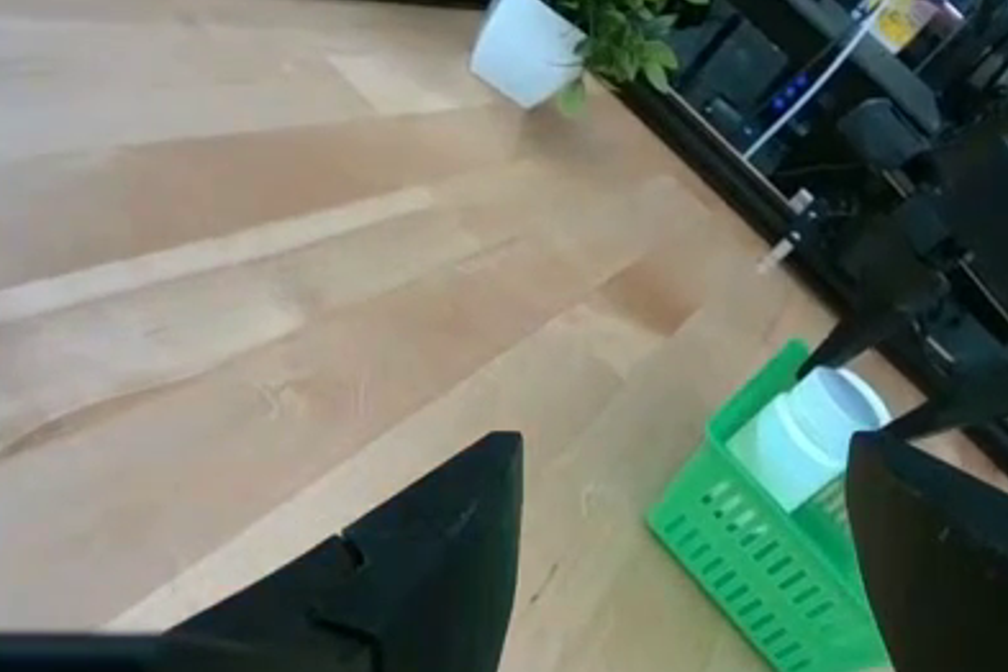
[request] To reach the white pot at pixel 527,62, which vertical direction in the picture must the basket at pixel 768,560 travel?
[reply] Up.
[request] With fingers that open to 20 centimeters, is the white pot at pixel 527,62 too wide for the gripper to close around it?
[reply] No.
[request] In the photo, does the basket at pixel 768,560 lie right or left of the white pot at pixel 527,62?
[reply] Right.
[request] If the white pot at pixel 527,62 stays put, does the basket at pixel 768,560 need a nudge closer to the camera or farther from the camera to meet it?
[reply] Farther.
